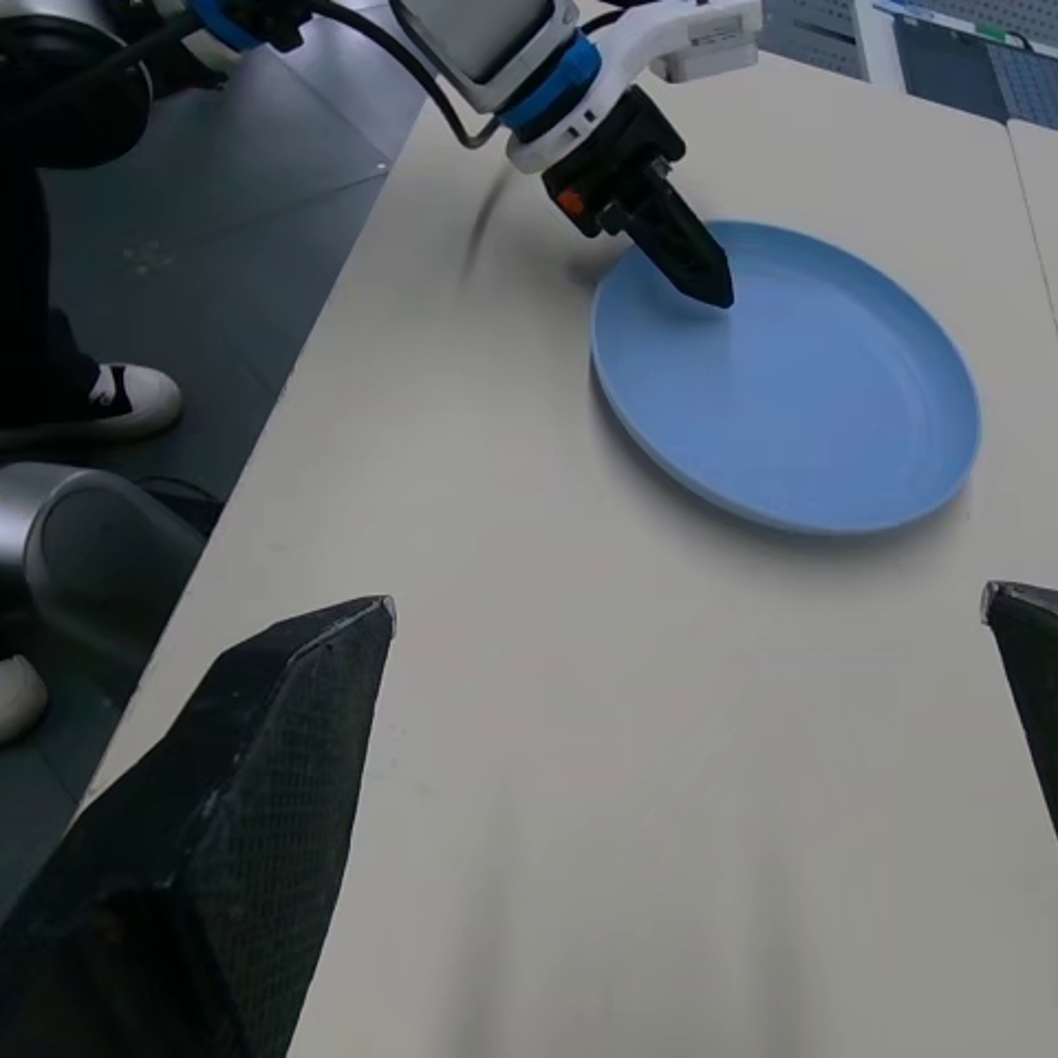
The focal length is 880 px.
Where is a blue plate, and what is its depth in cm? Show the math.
Pixel: (787, 375)
Opposite edges: (591, 309), (977, 450)
Apparent span = √((977 − 591)² + (450 − 309)²) = 411 px
True span ≈ 18.3 cm
Distance from the camera = focal length × true span ÷ apparent span = 880 × 18.3 ÷ 411 = 39.2 cm
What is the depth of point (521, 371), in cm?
39.6
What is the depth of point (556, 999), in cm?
25.2
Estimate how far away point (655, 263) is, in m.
0.397
